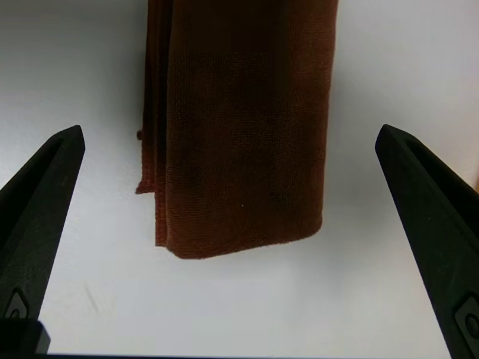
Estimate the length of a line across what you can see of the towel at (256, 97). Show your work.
Actual span ~ 9.5 cm
Opposite edges: (145, 91), (328, 102)
Span in pixels = sqrt((328 - 145)**2 + (102 - 91)**2) = 183 px
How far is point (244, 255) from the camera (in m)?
0.248
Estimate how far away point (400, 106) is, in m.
0.256
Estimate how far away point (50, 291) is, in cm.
21.6
